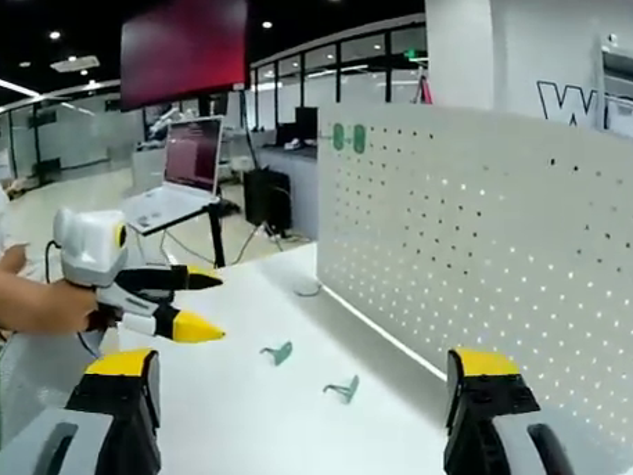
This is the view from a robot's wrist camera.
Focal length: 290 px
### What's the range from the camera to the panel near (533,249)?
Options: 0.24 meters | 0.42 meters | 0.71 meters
0.24 meters

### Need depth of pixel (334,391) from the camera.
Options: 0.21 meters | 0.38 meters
0.38 meters

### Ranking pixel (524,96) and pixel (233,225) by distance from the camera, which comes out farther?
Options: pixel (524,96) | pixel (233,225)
pixel (233,225)

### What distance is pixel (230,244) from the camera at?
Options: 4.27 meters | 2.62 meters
2.62 meters

